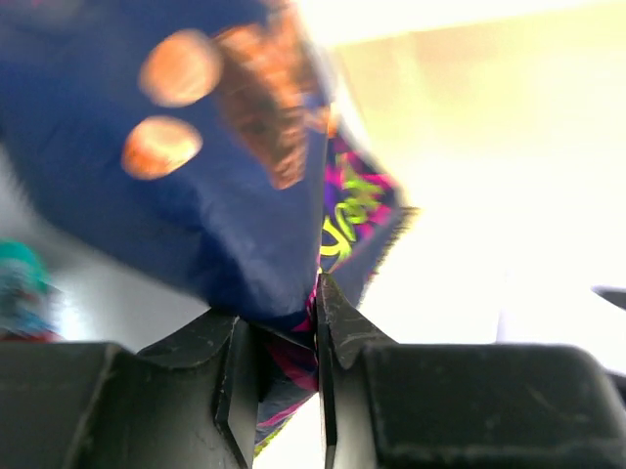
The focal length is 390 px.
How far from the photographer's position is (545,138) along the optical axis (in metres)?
0.223

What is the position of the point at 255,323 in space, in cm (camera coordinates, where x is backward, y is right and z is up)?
(-9.7, -1.3, -2.2)

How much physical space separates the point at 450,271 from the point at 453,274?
18 mm

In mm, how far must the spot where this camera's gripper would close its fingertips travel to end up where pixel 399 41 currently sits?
164

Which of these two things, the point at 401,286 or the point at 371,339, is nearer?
the point at 371,339

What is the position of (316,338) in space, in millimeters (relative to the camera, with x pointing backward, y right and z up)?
(-84, 2, -22)

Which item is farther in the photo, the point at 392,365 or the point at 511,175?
the point at 511,175

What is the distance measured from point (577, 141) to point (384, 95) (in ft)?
0.378

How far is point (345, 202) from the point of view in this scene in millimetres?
296

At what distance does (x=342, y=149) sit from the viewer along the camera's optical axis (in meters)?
0.289

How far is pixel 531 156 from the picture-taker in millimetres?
239

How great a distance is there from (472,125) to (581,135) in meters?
0.058

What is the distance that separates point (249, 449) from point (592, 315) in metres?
0.849

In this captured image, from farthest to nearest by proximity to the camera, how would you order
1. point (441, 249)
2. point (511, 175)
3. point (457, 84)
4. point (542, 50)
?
point (441, 249) → point (511, 175) → point (457, 84) → point (542, 50)

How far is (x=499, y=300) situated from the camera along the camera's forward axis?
32.06 inches

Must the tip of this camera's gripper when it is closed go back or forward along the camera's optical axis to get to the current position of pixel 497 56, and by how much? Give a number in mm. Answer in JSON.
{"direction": "forward", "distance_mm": 51}

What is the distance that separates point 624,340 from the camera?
69.8 centimetres

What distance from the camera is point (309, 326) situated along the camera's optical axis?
3.80 inches

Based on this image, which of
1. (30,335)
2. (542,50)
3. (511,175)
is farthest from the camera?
(511,175)

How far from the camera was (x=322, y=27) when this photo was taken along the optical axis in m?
0.253

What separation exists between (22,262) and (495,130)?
0.826ft

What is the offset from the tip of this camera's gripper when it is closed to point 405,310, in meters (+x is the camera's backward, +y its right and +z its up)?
(-0.300, 0.122, -0.068)

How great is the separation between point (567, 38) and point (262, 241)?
17.9 centimetres

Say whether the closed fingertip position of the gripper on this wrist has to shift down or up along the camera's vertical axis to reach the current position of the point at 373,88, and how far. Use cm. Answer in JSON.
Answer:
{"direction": "up", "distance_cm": 11.6}

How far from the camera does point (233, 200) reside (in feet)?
0.368

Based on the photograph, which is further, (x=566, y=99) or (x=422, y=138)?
(x=422, y=138)

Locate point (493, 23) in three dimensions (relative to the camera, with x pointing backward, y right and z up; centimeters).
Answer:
(-19.3, 9.5, 10.9)
